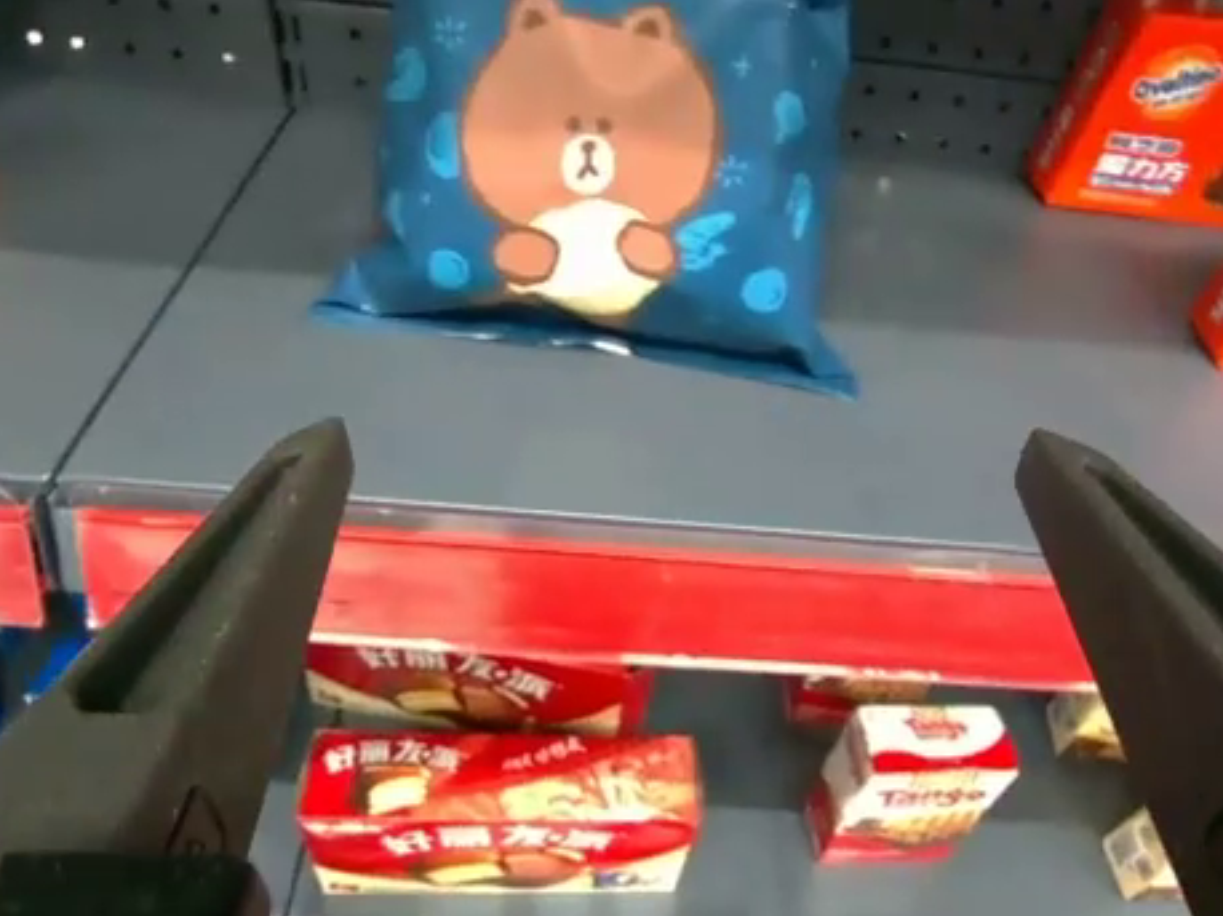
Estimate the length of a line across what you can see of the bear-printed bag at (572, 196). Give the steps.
Physical size: about 14.5 cm
Edge pixels: (380, 196), (826, 196)
Size in the image = 826 - 380 = 446 px
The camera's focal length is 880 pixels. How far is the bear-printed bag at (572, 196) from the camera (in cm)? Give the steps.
Distance = focal length * physical size / size in the image = 880 * 14.5 / 446 = 28.6 cm
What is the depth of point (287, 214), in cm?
37.1
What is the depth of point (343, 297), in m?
0.317
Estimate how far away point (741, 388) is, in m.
0.311
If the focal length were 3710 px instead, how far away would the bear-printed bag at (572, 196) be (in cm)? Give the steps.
Distance = focal length * physical size / size in the image = 3710 * 14.5 / 446 = 120.6 cm
